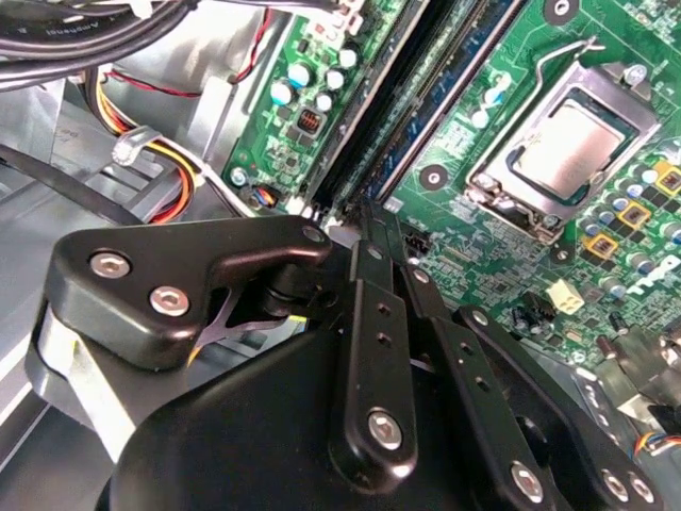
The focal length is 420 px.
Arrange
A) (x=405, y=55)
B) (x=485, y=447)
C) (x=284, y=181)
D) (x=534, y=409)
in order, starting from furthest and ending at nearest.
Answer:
(x=284, y=181), (x=405, y=55), (x=534, y=409), (x=485, y=447)

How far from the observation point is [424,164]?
18.0 cm

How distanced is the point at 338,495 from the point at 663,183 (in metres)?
0.190

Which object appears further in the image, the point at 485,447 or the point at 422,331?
the point at 422,331

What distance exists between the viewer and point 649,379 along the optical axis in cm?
20.2

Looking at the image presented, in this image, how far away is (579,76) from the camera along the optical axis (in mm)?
153

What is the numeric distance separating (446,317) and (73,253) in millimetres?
89

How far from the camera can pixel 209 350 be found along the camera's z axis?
9.90 inches

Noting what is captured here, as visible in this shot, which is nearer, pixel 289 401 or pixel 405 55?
pixel 289 401

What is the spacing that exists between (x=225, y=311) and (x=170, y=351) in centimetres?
2.9

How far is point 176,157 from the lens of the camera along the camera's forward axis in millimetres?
164

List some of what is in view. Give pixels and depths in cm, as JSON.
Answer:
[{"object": "thin blue-green strip", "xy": [430, 110], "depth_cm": 16.4}]

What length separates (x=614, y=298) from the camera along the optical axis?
209 millimetres

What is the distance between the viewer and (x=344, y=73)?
0.503 ft

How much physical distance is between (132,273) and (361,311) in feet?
0.150

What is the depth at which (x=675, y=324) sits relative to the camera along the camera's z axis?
0.217 m

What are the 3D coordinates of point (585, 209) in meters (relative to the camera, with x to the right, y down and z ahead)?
(0.107, -0.019, 0.181)

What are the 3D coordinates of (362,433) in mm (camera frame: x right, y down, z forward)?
(3, 27, 63)
